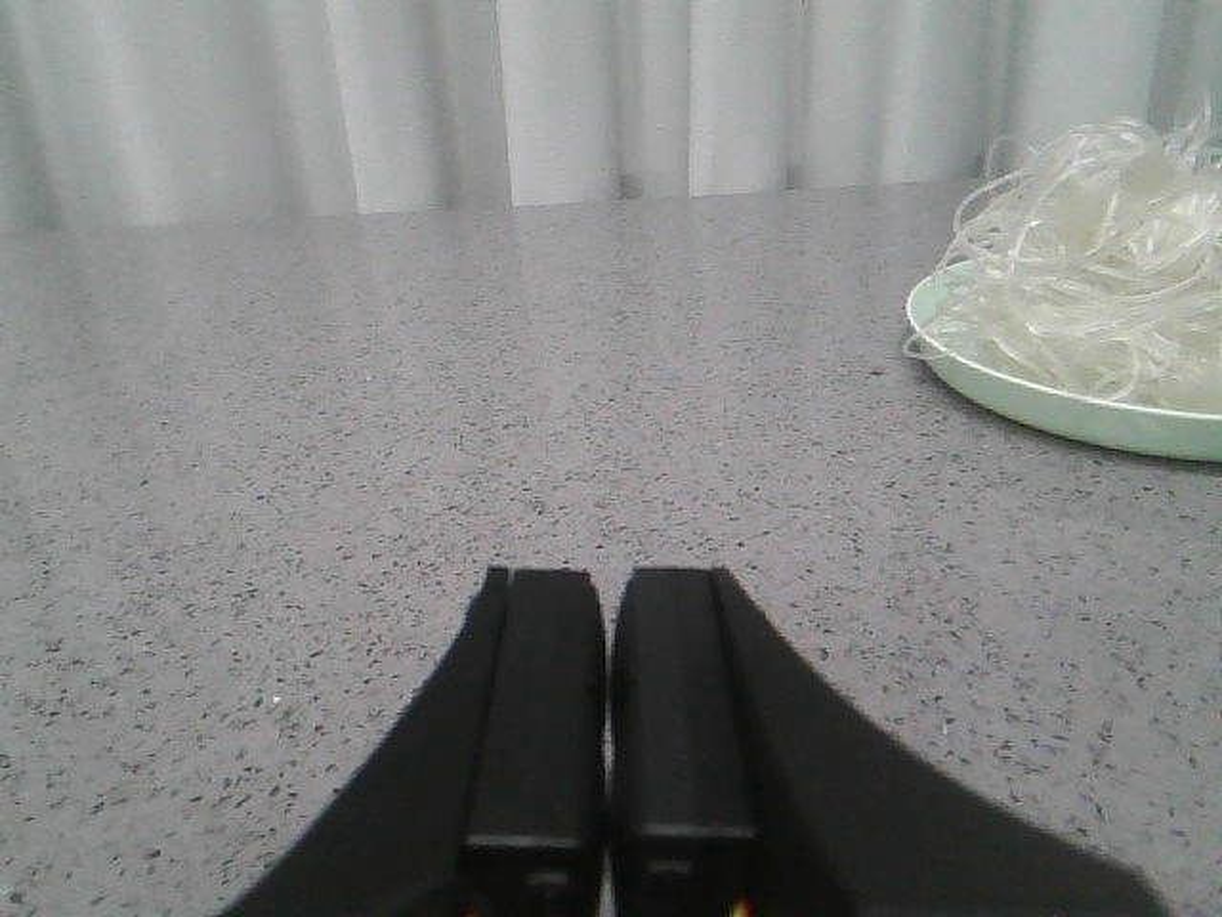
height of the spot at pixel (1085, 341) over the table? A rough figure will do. ~4 centimetres
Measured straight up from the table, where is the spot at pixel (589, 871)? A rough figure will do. ~9 centimetres
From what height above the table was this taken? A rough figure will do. ~15 centimetres
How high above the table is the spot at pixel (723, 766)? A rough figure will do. ~9 centimetres
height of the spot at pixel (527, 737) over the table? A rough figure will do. ~9 centimetres
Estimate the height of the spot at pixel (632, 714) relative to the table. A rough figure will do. ~9 centimetres
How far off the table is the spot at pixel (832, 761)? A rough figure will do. ~9 centimetres
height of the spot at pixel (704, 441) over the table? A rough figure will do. ~0 centimetres
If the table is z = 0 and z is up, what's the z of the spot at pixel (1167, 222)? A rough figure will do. ~7 centimetres
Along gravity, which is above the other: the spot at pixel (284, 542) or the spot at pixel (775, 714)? The spot at pixel (775, 714)
